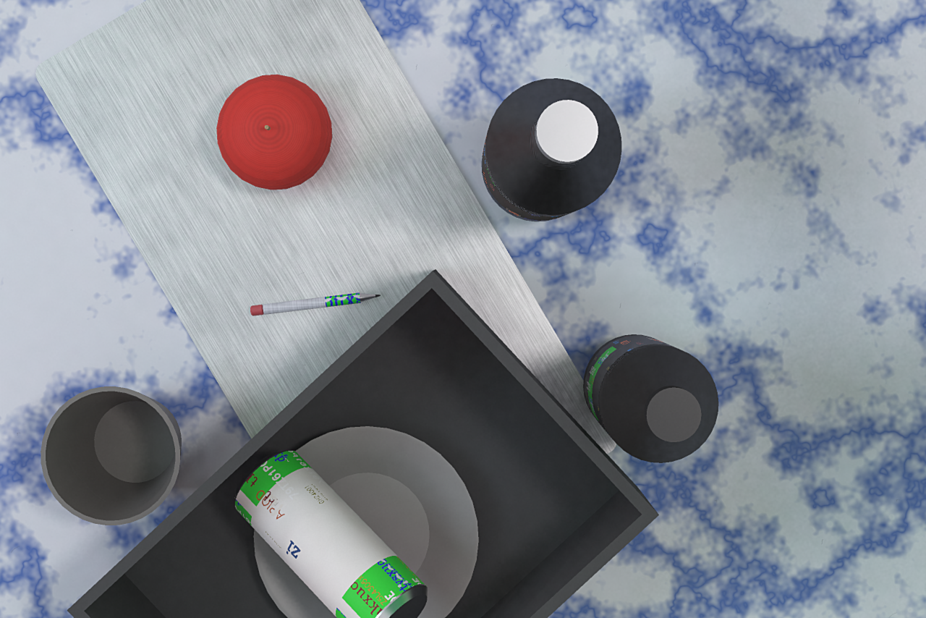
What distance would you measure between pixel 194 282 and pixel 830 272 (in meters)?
0.427

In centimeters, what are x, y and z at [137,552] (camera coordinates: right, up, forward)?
(-19.5, -14.6, 98.3)

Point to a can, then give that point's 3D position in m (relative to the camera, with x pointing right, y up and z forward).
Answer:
(326, 541), at (-0.084, -0.143, 1.008)

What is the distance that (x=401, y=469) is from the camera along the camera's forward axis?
1091mm

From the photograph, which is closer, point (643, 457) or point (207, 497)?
point (643, 457)

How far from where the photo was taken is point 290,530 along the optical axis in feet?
3.337

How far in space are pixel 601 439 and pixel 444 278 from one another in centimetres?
15.1

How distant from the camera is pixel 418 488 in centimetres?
109.3

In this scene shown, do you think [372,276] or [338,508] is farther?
[372,276]

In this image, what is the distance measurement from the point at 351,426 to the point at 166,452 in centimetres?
12.6

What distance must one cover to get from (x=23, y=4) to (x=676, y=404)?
0.523 m

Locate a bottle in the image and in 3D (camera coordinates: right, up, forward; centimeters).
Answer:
[651, 397], at (10.4, -4.9, 90.0)

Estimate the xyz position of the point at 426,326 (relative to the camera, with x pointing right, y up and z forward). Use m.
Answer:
(-0.024, -0.011, 1.096)

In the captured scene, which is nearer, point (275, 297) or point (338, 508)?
point (338, 508)

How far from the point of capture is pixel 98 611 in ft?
3.295

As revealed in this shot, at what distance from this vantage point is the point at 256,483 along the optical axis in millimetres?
1031

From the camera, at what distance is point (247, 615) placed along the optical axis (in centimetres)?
110.3

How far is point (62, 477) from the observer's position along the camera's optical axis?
3.412 ft

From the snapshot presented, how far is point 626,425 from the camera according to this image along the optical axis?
93.9cm
